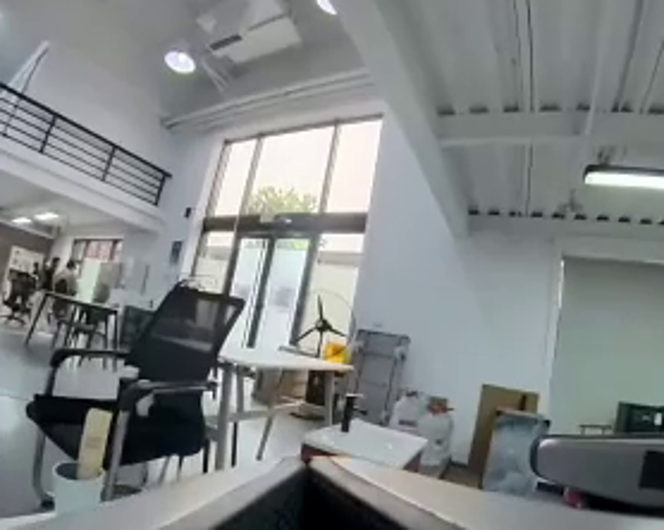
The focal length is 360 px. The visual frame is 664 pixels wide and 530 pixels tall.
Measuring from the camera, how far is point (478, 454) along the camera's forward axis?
328.1cm

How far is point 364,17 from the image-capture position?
146.7 cm

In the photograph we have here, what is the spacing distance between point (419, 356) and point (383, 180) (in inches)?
89.24

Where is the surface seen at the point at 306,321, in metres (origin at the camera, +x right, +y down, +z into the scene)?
(-0.333, 0.753, 4.762)

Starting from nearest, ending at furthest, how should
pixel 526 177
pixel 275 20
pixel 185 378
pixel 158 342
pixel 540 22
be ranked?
pixel 185 378 < pixel 158 342 < pixel 540 22 < pixel 526 177 < pixel 275 20

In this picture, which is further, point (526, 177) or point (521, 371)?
point (521, 371)

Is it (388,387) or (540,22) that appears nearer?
(540,22)

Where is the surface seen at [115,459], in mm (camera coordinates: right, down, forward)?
(-585, 532, 806)

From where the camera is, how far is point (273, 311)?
16.554 feet

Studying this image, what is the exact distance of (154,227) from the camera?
20.200 ft

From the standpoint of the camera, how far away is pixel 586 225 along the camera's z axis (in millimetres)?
3476

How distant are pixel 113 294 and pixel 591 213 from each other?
690.4cm

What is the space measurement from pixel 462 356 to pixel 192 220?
473.7 centimetres

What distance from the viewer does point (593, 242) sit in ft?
11.38

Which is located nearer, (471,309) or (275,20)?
(471,309)

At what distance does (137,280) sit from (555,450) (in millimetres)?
6673

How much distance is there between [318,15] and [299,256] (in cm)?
349.6

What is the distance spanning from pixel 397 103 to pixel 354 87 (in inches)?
130.86

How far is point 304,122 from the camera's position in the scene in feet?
18.50

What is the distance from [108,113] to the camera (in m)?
5.37

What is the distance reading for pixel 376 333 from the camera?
407.8 centimetres

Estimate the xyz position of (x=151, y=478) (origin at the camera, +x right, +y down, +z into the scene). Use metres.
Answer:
(-0.887, 1.066, 1.495)

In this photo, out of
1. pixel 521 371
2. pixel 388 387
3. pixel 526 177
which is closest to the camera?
pixel 526 177
